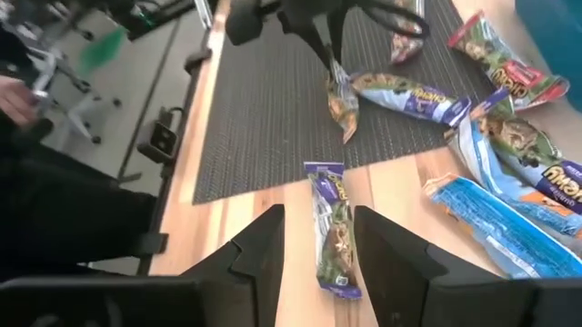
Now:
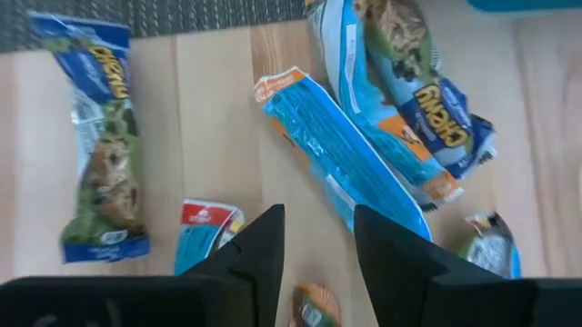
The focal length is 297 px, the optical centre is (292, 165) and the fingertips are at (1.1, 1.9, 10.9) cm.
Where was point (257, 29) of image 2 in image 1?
[419, 155]
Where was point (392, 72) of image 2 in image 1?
[520, 163]
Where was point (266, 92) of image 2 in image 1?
[432, 188]
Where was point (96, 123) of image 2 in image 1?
[328, 216]
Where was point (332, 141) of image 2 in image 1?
[486, 212]
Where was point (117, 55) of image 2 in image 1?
[340, 178]
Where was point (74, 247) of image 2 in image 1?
[322, 282]
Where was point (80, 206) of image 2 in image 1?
[323, 259]
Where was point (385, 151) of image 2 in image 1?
[529, 213]
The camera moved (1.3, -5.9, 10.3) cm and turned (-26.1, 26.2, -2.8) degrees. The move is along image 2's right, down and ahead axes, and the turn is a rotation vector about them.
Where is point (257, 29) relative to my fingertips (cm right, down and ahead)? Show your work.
In image 1: (419, 155)
Lens distortion: small
Corrected for the turn = (419, 155) rotated by (26.1, -26.2, 2.8) degrees = (284, 16)
Parallax in x = 284 - 257 = 27 px
Pixels from centre = 284 - 292 = -8 px
Depth = (focal length * move right - pixels from centre * move ahead) / parallax = (297 * 1.3 - (-8) * 10.3) / 27 = (386.1 - (-82.4)) / 27 = 468.5 / 27 = 17.4 cm
Right of the camera = (x - centre x) * depth / focal length = (257 - 292) * 17.4 / 297 = -2.1 cm
Down from the camera = (y - centre y) * depth / focal length = (29 - 165) * 17.4 / 297 = -8.0 cm
From the fingertips = (right, down, depth) - fingertips = (-2.1, -8.0, 17.4) - (1.1, 1.9, 10.9) = (-3.2, -9.9, 6.5) cm
Between the fingers? no
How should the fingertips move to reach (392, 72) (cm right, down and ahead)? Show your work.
In image 1: (520, 163)
Lens distortion: small, but the shift is too small to rely on once the turn is undone
Depth by eye ≈ 15.2 cm
Right of the camera = (x - centre x) * depth / focal length = (392 - 292) * 15.2 / 297 = 5.1 cm
Down from the camera = (y - centre y) * depth / focal length = (72 - 165) * 15.2 / 297 = -4.8 cm
From the fingertips = (right, down, depth) - fingertips = (5.1, -4.8, 15.2) - (1.1, 1.9, 10.9) = (4.0, -6.7, 4.3) cm
Between the fingers? no
